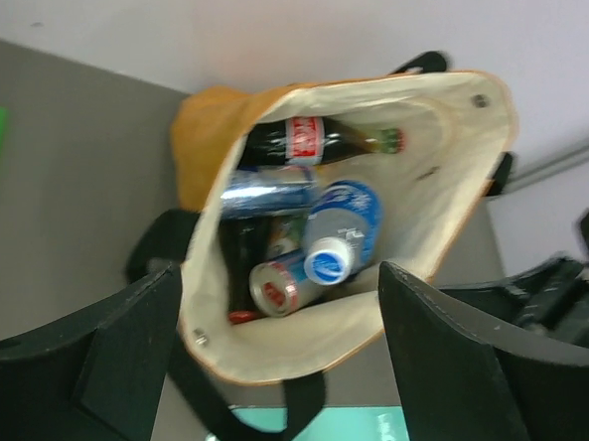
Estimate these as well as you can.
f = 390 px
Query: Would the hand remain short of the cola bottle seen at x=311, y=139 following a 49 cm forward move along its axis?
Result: nope
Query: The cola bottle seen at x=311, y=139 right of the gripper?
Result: yep
